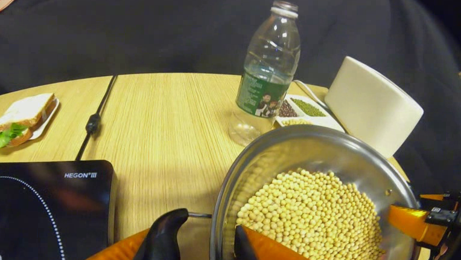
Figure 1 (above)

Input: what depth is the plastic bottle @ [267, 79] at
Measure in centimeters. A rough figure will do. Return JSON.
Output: {"estimate_cm": 22}
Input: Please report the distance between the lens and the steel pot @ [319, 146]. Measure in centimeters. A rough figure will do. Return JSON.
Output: {"estimate_cm": 22}
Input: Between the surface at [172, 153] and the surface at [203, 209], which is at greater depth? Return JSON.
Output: {"estimate": "surface at [172, 153]"}
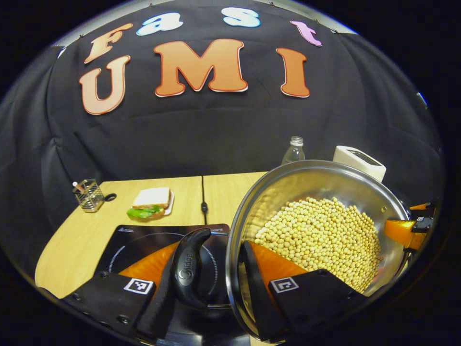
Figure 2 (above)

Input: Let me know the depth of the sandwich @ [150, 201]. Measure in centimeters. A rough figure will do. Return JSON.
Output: {"estimate_cm": 40}
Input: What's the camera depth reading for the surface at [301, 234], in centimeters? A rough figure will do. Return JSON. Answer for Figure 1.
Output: {"estimate_cm": 17}
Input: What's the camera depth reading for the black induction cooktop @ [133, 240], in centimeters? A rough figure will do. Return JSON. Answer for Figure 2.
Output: {"estimate_cm": 25}
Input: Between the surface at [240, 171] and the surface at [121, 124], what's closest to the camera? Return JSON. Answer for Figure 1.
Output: {"estimate": "surface at [240, 171]"}
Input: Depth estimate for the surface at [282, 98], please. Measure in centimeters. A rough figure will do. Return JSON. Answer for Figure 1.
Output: {"estimate_cm": 24}
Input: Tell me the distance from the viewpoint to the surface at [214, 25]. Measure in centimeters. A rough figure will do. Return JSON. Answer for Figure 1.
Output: {"estimate_cm": 41}
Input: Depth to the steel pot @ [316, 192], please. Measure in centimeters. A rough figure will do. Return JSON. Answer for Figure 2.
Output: {"estimate_cm": 22}
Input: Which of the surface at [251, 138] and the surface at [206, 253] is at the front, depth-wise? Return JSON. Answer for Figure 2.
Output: {"estimate": "surface at [206, 253]"}
